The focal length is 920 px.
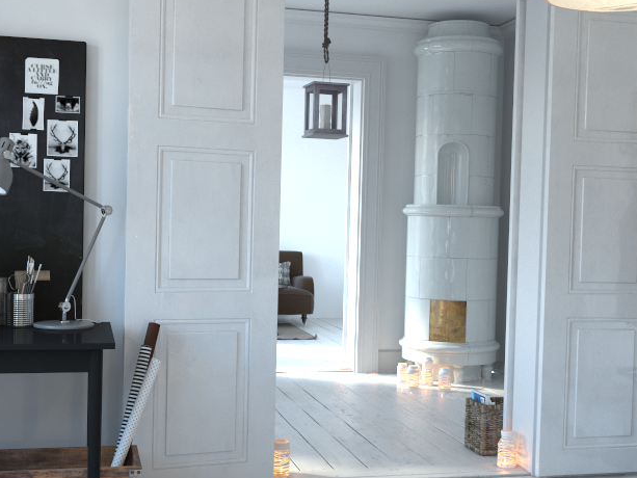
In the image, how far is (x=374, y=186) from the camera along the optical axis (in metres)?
7.30

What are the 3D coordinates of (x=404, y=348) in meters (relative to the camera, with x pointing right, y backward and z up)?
(0.67, -7.15, -0.85)

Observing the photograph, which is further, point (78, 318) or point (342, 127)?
point (342, 127)

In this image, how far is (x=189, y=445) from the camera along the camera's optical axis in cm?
387

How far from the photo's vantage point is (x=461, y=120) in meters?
6.92

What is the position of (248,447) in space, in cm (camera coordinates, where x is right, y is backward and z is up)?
(-30, -397, -90)

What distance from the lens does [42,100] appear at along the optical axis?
376 cm

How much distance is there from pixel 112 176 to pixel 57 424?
1072 mm

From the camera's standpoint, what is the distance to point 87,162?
152 inches

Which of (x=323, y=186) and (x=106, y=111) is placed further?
(x=323, y=186)

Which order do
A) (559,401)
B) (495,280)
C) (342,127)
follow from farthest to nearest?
(495,280) > (342,127) > (559,401)

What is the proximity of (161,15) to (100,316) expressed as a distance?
1281 millimetres

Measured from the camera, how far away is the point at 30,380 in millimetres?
3831

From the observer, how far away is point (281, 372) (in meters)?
7.21

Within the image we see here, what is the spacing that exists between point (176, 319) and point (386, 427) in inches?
78.0

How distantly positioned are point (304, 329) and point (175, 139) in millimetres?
6467

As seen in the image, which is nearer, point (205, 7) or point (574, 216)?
point (205, 7)

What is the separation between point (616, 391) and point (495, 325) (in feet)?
8.93

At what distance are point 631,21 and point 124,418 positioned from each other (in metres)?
2.95

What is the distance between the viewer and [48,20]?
3.82 m

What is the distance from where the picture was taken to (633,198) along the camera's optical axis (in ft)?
14.5

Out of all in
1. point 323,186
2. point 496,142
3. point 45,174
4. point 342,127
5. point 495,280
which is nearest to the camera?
point 45,174

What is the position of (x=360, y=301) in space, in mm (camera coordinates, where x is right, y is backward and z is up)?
(329, -7300, -499)
